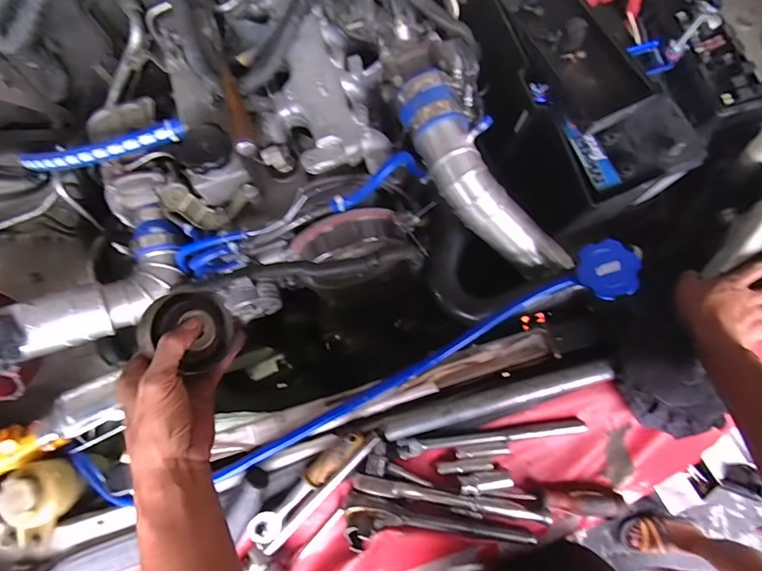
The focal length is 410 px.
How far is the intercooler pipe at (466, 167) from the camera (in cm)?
53.2
